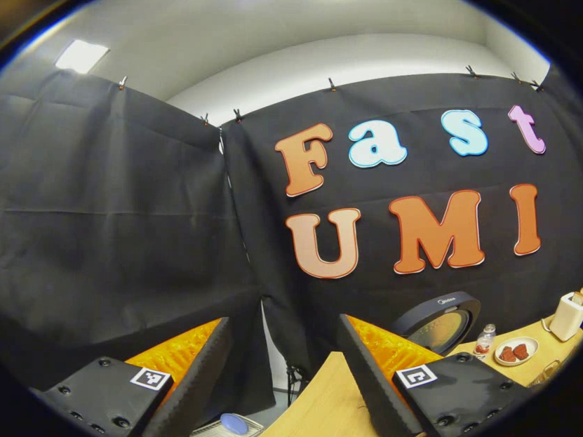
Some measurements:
Using depth, how far is pixel column 417, row 229 from pixel column 219, row 194? Answer: Somewhere around 859 mm.
In this image, which is closer: pixel column 436, row 167 or pixel column 316, row 311? Answer: Pixel column 436, row 167 is in front.
Depth check: is pixel column 261, row 212 in front of pixel column 369, row 166 from the camera's point of view? Answer yes or no. Answer: no
From this vantage point, how far off is pixel column 417, row 229? Answer: The depth is 738 mm.
